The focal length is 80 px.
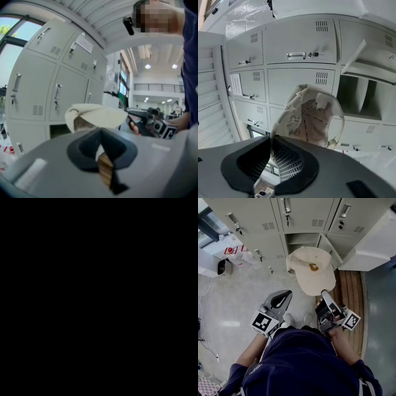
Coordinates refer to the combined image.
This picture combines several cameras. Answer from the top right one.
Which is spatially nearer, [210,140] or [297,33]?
[297,33]

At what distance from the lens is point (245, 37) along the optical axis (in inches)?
16.10

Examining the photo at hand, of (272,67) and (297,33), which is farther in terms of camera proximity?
(272,67)

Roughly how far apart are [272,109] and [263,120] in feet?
0.600

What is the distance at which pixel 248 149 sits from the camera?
57 mm

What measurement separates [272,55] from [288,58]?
119 millimetres

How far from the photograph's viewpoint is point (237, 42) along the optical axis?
429 millimetres

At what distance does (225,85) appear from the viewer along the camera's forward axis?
44.03 inches

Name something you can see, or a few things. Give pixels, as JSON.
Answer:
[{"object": "open locker", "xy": [364, 94]}]

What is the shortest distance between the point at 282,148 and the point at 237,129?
7.022 ft

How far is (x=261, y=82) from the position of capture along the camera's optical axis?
0.525 meters

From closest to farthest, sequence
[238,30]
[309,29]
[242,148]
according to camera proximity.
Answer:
[242,148] → [309,29] → [238,30]

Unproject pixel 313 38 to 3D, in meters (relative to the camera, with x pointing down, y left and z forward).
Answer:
(-0.320, -0.106, 0.371)

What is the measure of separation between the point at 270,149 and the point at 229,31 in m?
1.075

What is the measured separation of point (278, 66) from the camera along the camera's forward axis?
46.3cm

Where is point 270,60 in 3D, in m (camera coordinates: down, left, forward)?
(-0.257, 0.161, 0.454)

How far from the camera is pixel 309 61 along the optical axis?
41.7 cm

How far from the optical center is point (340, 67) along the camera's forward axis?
0.412 m
